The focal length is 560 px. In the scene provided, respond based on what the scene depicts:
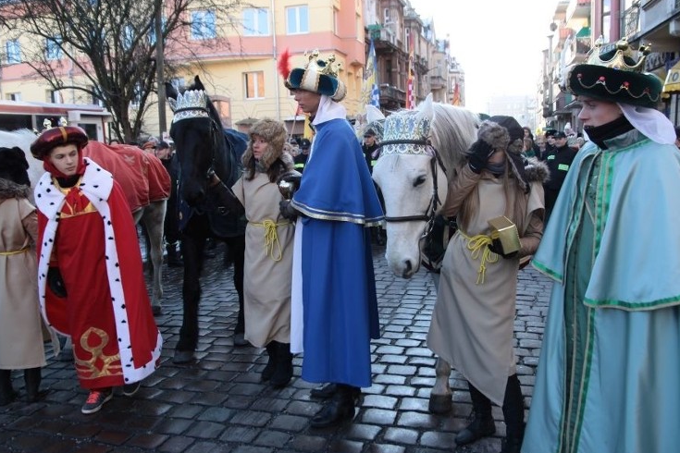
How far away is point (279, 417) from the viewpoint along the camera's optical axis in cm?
389

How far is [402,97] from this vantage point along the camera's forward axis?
4455cm

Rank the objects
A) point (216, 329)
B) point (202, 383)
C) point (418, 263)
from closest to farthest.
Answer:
point (418, 263) → point (202, 383) → point (216, 329)

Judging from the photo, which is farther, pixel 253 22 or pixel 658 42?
pixel 253 22

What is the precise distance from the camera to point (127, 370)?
4.07m

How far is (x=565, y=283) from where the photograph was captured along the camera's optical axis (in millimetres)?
2683

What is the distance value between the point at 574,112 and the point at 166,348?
39.8 m

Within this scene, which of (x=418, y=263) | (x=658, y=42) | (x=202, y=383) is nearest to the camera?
(x=418, y=263)

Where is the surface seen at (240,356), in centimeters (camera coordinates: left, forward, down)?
(91, 513, 119)

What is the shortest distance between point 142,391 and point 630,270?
3.67 meters

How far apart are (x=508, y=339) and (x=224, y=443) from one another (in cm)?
189

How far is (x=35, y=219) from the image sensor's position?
4280 mm

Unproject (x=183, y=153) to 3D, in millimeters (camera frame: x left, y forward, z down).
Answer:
(1279, 4582, -602)

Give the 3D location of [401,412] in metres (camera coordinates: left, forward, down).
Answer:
(-0.42, 3.87, 1.29)

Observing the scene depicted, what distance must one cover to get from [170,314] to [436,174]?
4.33 metres

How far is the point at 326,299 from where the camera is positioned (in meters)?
3.61

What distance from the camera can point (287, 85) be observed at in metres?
3.84

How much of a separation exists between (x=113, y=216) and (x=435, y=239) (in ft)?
7.59

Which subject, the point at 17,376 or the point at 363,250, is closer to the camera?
the point at 363,250

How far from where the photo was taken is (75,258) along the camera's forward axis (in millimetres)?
3991

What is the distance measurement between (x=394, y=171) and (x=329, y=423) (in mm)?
1732

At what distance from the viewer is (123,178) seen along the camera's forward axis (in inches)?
244

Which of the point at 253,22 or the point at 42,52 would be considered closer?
the point at 42,52
